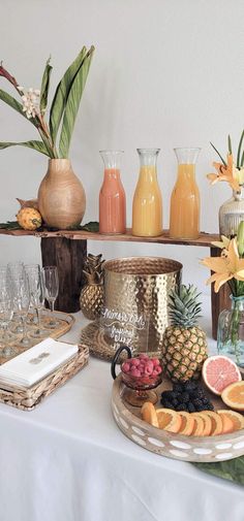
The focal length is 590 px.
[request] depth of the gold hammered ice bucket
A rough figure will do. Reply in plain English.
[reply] 5 feet.
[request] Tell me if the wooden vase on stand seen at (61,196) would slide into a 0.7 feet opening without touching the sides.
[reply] yes
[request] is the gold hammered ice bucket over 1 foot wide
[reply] no
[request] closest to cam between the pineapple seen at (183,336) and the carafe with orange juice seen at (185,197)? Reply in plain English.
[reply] The pineapple, I think.
